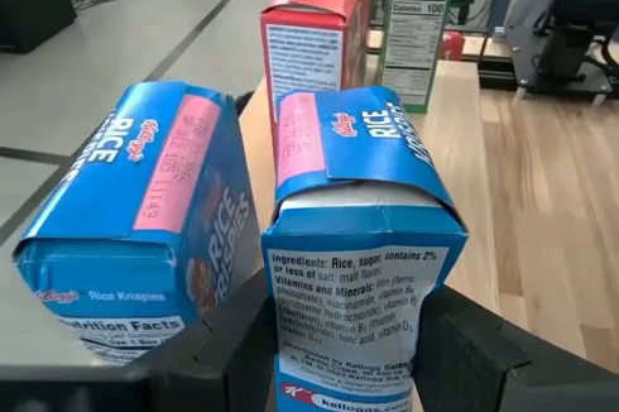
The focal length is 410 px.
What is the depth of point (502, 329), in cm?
7.1
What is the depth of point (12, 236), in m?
1.569
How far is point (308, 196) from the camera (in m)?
0.080
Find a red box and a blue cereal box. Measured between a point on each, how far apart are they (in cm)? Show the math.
Red box: pixel (316, 18), depth: about 18.4 cm
Blue cereal box: pixel (135, 252), depth: about 9.1 cm
Offset across the image: about 10.6 cm
Depth offset = 18.4 - 9.1 = 9.3 cm
Distance = sqrt(offset across the image^2 + depth offset^2) = sqrt(10.6^2 + 9.3^2) = 14.1 cm
